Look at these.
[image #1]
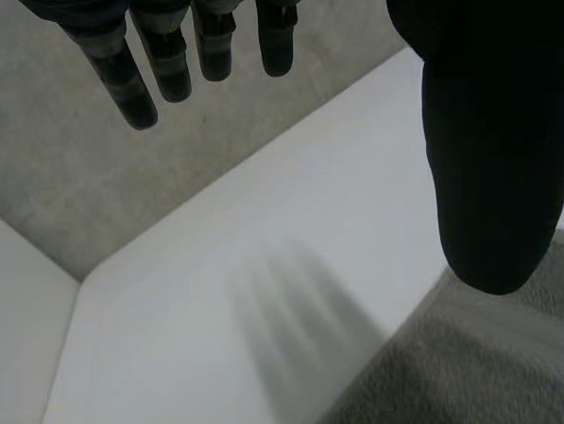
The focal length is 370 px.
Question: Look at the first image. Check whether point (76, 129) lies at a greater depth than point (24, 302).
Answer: yes

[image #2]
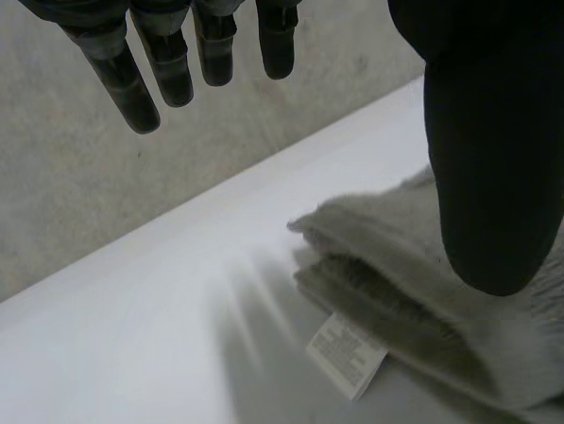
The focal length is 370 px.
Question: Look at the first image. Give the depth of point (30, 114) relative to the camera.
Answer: 56.9 centimetres or so.

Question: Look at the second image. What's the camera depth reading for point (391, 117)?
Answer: Approximately 56.3 centimetres.

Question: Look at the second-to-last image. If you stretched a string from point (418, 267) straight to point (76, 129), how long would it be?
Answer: Straight line: 55.9 centimetres.

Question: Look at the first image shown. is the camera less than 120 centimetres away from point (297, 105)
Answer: yes

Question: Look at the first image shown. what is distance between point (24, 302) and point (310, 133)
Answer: I get 49.8 centimetres.

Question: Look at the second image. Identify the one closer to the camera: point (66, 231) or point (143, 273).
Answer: Going with point (143, 273).

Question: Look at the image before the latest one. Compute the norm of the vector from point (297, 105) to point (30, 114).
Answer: Looks like 43.4 centimetres.

